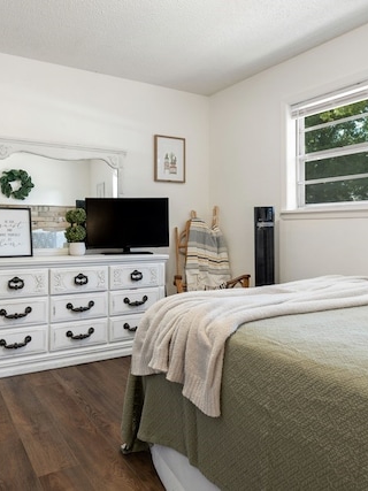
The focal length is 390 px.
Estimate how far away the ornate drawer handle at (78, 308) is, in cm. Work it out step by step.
Edges: (65, 307), (94, 305)
Physical span ~ 22.6 cm
Span in pixels = sqrt((94 - 65)**2 + (307 - 305)**2) = 29 px
Distance = focal length * physical span / span in pixels = 390 * 22.6 / 29 = 303.9 cm
